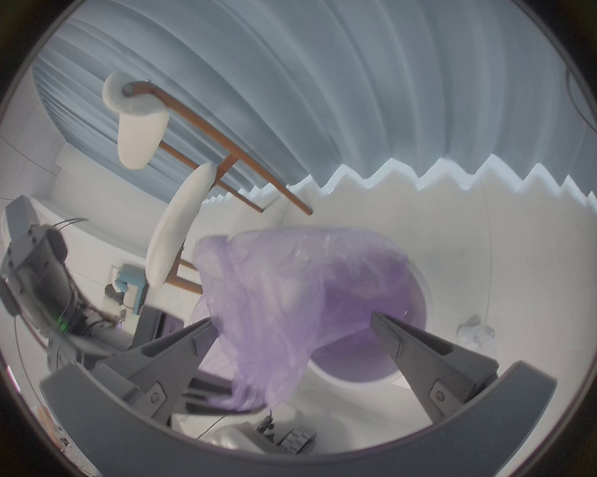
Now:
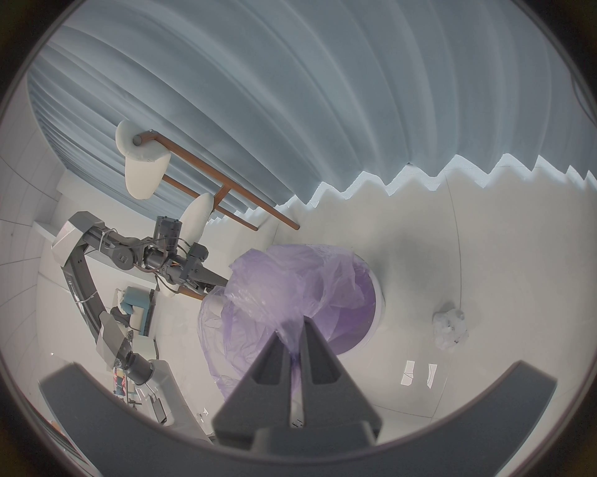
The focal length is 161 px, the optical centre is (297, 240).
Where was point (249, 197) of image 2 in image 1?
[258, 171]
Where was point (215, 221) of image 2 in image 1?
[216, 199]
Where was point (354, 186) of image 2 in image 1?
[379, 174]
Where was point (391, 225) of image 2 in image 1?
[420, 223]
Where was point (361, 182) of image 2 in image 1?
[387, 171]
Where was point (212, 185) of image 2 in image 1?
[215, 156]
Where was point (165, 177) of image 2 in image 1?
[164, 145]
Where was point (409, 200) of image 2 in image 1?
[441, 197]
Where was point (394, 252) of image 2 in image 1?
[421, 253]
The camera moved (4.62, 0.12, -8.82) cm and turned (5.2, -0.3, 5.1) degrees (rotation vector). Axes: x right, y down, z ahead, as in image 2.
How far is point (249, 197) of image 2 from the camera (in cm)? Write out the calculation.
Same point in image 1: (258, 171)
Lens distortion: small
With the camera's turn undone = (258, 171) rotated by (-5.2, 0.3, -5.1) degrees = (255, 191)
Disparity in x = 255 - 249 = 6 px, too small to triangulate
Depth by eye ≈ 57.6 cm
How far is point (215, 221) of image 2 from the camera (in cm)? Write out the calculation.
Same point in image 1: (216, 199)
Lens distortion: too large to triangulate
Depth by eye ≈ 159.7 cm
